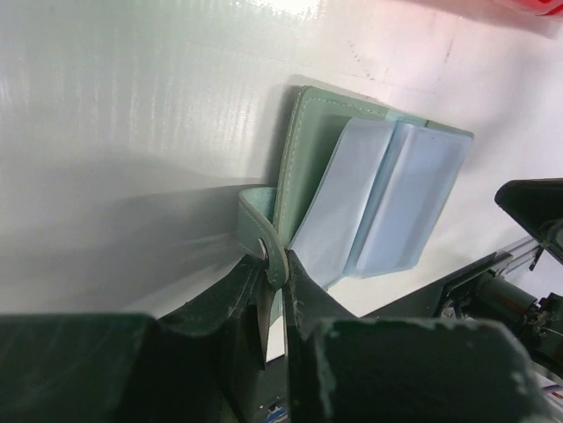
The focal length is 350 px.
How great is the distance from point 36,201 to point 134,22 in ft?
0.189

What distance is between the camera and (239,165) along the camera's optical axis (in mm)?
135

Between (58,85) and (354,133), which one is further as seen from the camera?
(354,133)

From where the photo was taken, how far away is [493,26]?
7.95 inches

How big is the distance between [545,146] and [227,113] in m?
0.393

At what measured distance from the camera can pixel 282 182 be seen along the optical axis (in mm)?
142

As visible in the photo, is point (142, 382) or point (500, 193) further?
point (500, 193)

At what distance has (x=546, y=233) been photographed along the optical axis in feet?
0.513

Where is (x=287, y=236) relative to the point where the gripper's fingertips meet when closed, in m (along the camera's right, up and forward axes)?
(0.008, 0.005, 0.004)

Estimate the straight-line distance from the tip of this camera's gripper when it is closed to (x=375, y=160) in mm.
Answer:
65

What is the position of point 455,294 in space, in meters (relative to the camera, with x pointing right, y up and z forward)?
(0.196, -0.093, 0.379)

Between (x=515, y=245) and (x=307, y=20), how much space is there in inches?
19.48

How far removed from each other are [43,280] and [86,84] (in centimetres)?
6.3

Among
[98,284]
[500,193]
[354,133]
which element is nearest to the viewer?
[98,284]

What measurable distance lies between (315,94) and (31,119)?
0.094 m

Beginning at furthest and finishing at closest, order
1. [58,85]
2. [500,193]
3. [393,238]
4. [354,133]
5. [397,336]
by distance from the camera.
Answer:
[393,238] → [500,193] → [354,133] → [58,85] → [397,336]

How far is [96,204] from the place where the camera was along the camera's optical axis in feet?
0.357

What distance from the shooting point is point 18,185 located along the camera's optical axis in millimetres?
94

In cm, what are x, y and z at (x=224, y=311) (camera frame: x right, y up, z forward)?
(-1.3, -2.3, 7.8)

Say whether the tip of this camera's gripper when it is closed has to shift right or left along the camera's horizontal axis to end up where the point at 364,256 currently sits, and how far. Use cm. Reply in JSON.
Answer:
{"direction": "right", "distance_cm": 5.3}

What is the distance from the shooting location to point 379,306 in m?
0.282

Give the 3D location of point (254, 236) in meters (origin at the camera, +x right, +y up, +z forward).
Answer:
(-0.010, -0.010, 0.133)

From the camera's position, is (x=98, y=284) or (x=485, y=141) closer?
(x=98, y=284)

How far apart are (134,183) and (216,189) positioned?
0.031 meters

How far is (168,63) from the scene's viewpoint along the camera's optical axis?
0.104m

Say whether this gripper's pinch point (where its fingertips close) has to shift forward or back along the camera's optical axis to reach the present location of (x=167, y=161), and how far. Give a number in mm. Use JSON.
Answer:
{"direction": "back", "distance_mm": 33}

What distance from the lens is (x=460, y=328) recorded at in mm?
32
